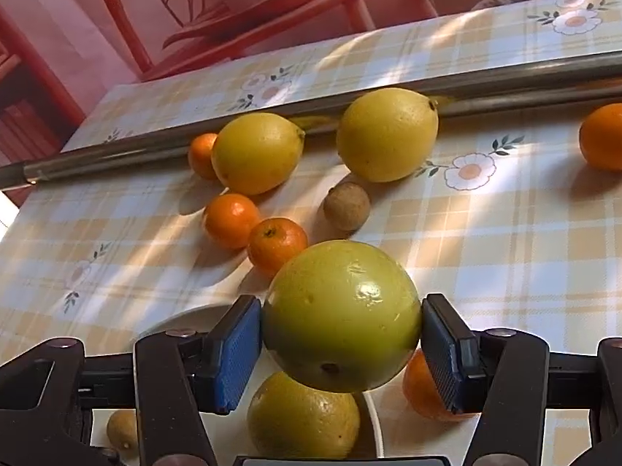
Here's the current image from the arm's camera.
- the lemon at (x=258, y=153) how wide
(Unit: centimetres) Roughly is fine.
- Looks like 6 centimetres.
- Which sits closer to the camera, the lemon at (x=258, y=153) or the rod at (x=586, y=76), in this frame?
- The rod.
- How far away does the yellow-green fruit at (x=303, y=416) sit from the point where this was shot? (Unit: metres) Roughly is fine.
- Somewhere near 0.20 metres.
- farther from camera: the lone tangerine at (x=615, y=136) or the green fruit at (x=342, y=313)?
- It would be the lone tangerine.
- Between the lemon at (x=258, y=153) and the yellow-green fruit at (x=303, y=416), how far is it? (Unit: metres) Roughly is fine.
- ~0.19 metres
